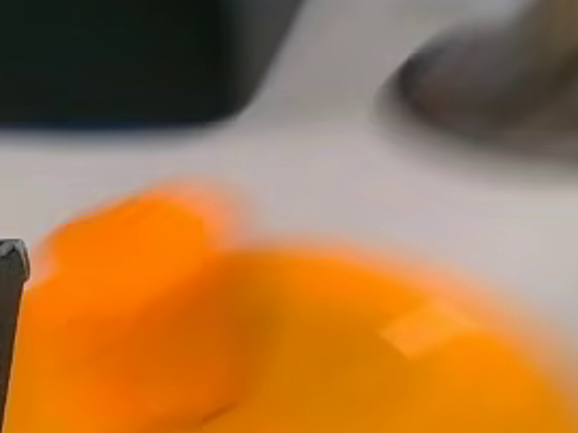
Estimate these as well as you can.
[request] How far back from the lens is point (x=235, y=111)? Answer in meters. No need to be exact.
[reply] 0.43 meters.
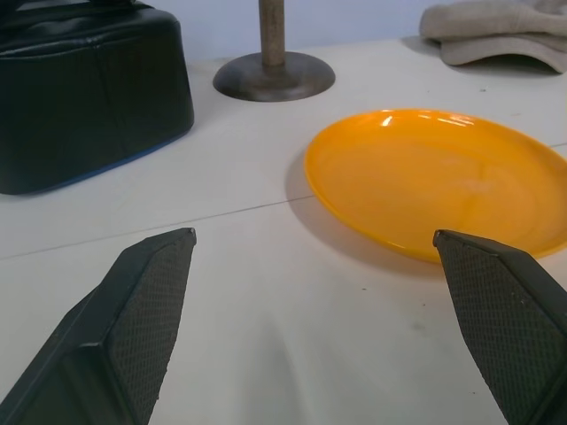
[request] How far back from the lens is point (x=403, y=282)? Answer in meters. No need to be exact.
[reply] 0.20 meters.
